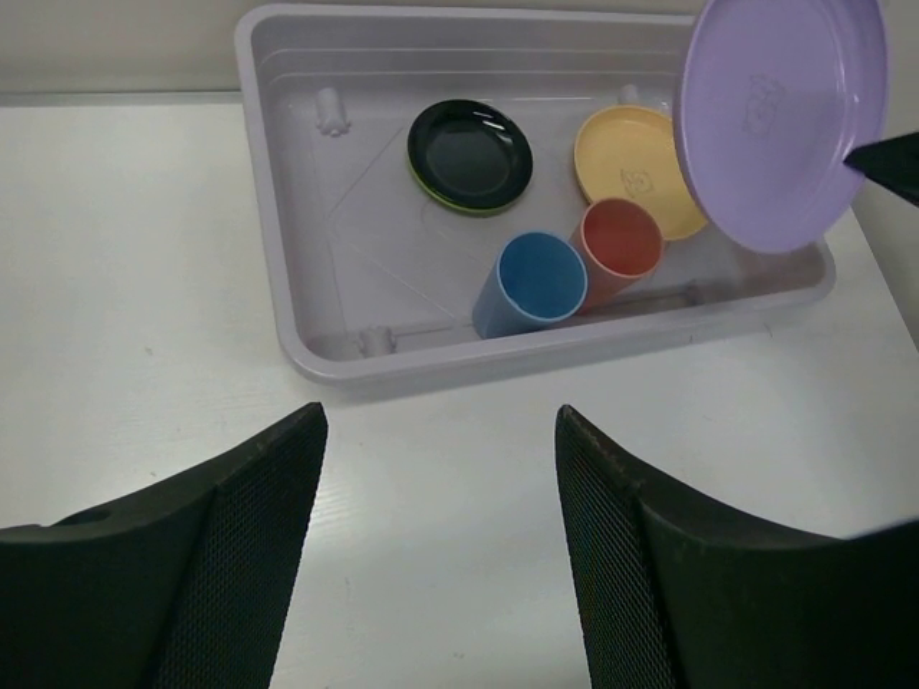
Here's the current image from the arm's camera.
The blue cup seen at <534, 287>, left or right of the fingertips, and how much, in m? 0.080 meters to the right.
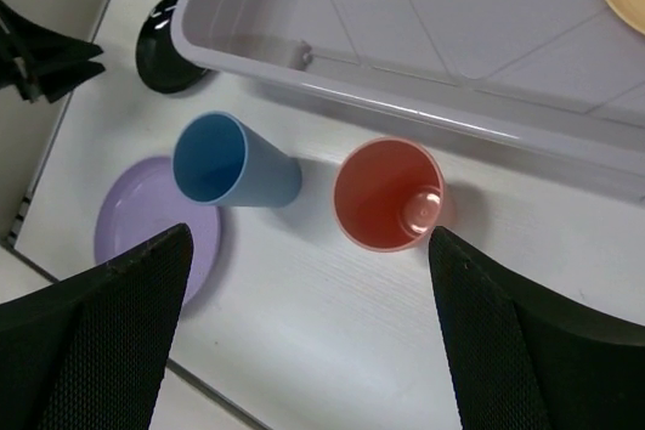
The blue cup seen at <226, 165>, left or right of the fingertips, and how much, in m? 0.104 meters to the left.
